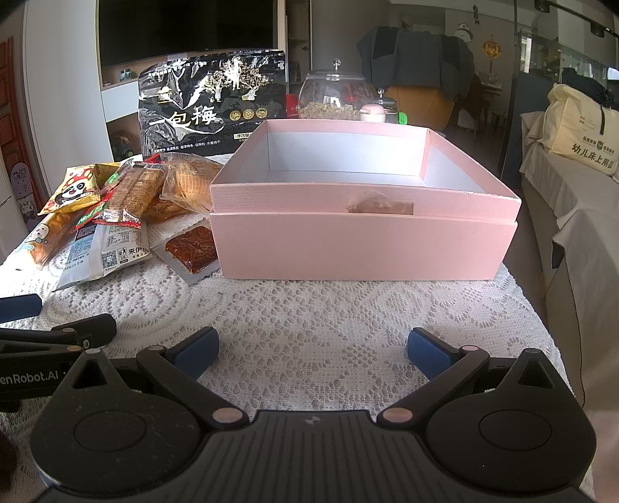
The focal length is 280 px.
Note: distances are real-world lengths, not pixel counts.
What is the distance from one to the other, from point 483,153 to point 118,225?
9.733 feet

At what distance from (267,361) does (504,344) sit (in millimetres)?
143

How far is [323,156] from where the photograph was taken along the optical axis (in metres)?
0.339

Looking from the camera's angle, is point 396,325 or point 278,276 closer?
point 396,325

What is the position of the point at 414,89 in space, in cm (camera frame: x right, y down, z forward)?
(62.7, -106.1, 150.1)

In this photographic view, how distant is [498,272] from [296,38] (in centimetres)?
298.6

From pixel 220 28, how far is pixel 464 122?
2.996m

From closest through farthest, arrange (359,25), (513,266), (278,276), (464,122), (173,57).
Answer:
(278,276) < (513,266) < (173,57) < (359,25) < (464,122)

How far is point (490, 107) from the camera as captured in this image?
2.904 metres

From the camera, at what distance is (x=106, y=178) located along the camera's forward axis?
0.893 feet

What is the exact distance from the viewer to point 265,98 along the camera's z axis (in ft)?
1.291

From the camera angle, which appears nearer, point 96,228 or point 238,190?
point 238,190

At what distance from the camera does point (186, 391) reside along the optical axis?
0.062 m

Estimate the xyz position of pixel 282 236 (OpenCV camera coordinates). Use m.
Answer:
(-0.019, -0.014, 0.174)

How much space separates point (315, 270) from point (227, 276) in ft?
0.200

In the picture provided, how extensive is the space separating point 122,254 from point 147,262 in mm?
24

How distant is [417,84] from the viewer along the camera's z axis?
144.4 centimetres

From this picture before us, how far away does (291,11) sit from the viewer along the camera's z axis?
200.8 centimetres

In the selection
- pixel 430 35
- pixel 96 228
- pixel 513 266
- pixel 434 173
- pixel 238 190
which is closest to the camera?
pixel 238 190

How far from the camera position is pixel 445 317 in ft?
0.551

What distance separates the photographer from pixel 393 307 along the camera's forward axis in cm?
17.6

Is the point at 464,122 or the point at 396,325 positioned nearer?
the point at 396,325

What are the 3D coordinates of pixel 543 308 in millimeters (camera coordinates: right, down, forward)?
(844, 176, 808)
